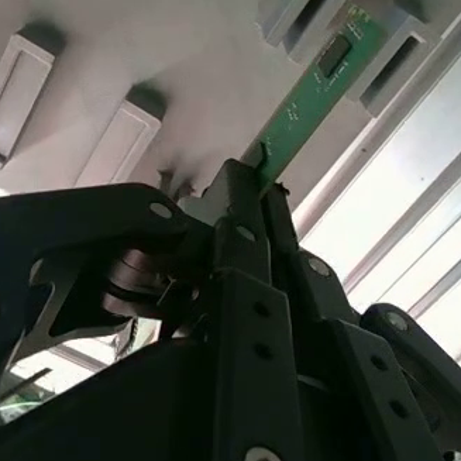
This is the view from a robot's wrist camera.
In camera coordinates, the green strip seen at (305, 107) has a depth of 15.6 centimetres.
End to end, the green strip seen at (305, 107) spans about 5.0 centimetres.
